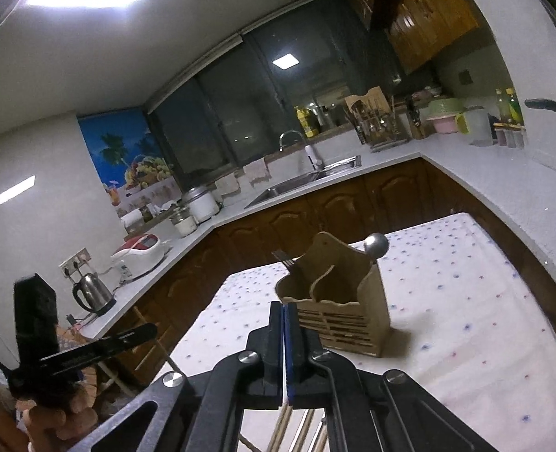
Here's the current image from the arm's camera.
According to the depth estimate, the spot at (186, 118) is 2.2 meters from the camera.
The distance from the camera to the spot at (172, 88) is 2.0 meters.
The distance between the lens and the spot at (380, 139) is 1.4 meters.
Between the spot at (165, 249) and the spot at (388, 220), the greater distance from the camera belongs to the spot at (165, 249).
